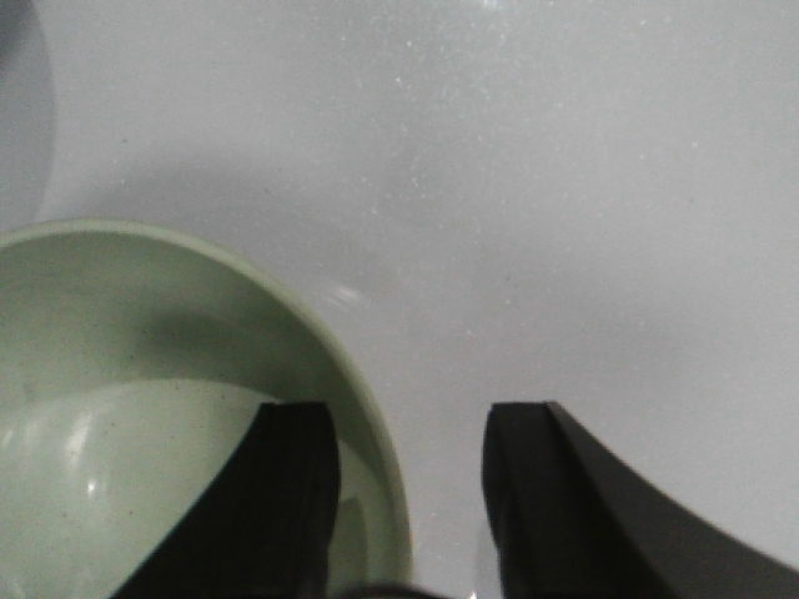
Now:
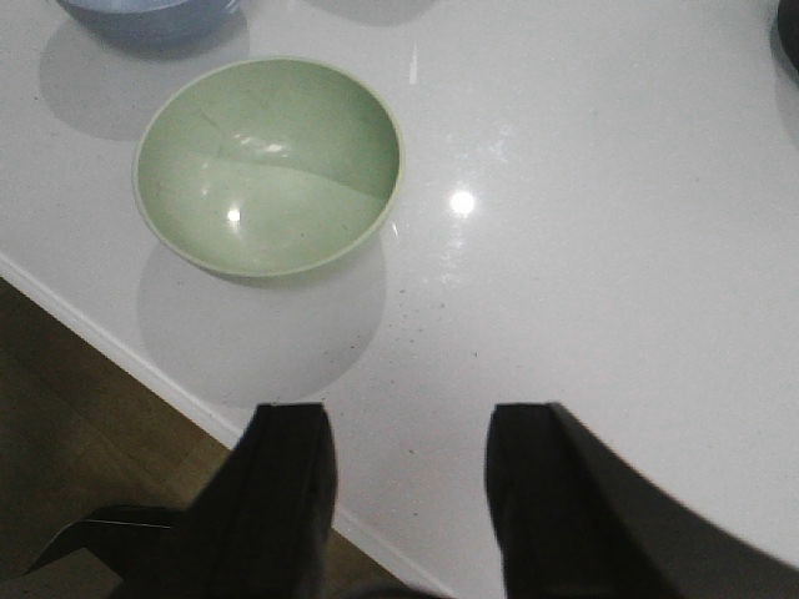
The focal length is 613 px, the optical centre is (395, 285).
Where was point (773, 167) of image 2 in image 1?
out of view
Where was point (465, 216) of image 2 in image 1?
hidden
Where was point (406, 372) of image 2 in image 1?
out of view
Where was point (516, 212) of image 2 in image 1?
[673, 395]
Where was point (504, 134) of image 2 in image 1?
[621, 189]
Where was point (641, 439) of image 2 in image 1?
out of view
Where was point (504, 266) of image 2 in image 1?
hidden
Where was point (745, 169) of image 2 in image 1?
out of view
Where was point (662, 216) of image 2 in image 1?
out of view
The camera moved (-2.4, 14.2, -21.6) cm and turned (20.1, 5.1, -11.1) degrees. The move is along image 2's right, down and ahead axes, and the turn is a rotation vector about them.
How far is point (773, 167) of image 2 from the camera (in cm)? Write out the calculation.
In image 1: out of view, so can't triangulate
Depth by eye ≈ 38.4 cm
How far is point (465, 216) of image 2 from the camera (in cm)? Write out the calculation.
In image 1: hidden, so can't triangulate
Depth by eye ≈ 36.5 cm
